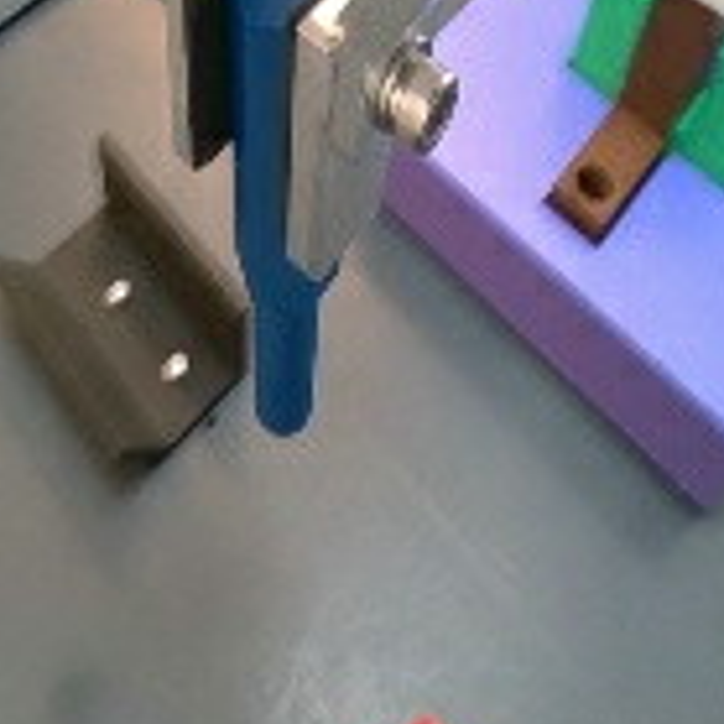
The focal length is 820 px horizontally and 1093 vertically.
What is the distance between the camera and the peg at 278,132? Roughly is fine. 5 inches or so.
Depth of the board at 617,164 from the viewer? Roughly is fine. That's 18 inches.
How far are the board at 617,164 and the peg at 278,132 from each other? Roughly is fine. Just about 14 inches.
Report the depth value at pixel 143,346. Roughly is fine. 17 inches from the camera.
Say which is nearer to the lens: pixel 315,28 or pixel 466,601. The nearer one is pixel 315,28.
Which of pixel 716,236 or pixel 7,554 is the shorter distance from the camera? Pixel 7,554 is the nearer one.
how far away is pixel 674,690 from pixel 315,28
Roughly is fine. I'd say 14 inches.
